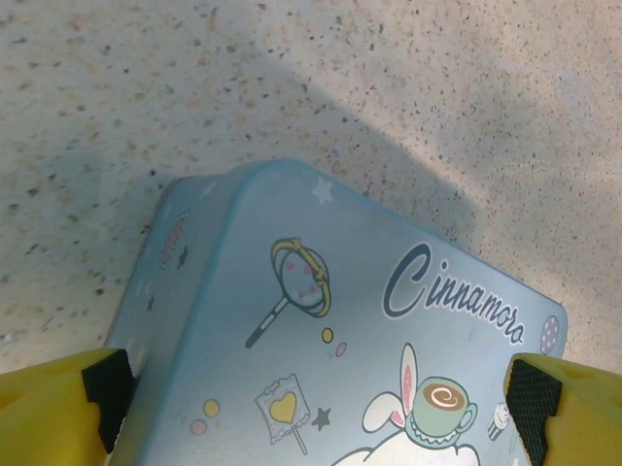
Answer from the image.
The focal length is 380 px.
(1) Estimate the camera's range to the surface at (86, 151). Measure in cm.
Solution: 12.5
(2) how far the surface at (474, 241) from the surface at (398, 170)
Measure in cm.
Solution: 8.7
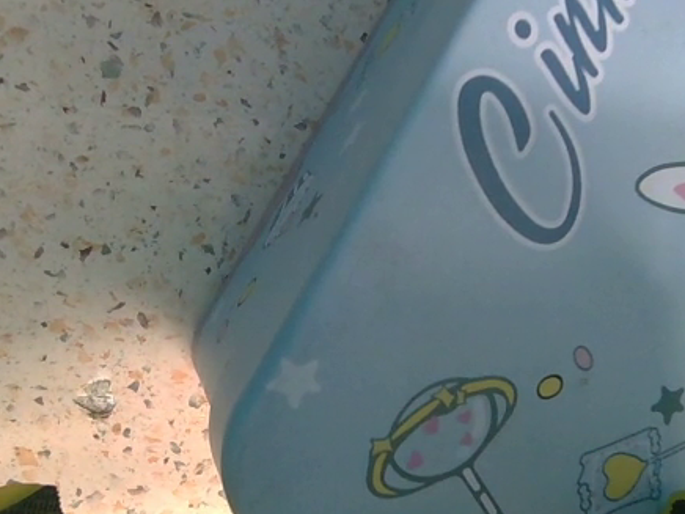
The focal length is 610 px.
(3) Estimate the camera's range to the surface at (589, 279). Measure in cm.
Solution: 8.1
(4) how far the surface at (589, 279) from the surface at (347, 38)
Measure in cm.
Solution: 9.3
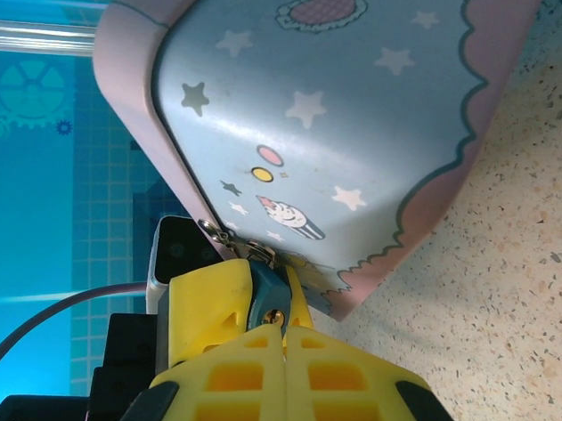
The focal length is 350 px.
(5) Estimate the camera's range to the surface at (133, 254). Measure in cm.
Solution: 67.9
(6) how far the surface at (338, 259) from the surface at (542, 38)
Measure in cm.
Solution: 13.9
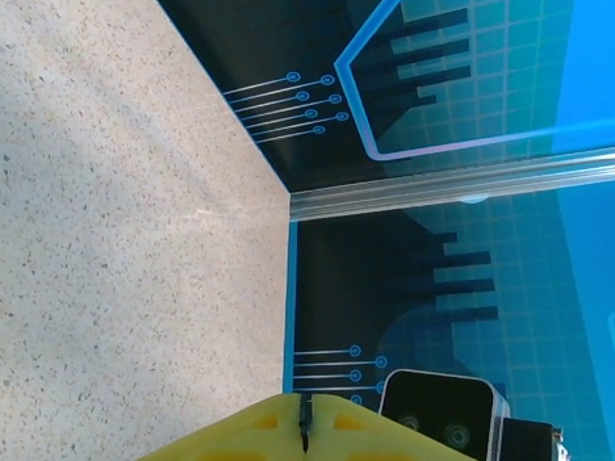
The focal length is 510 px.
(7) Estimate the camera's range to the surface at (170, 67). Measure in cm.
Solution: 51.9
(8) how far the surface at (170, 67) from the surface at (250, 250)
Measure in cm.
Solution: 24.7
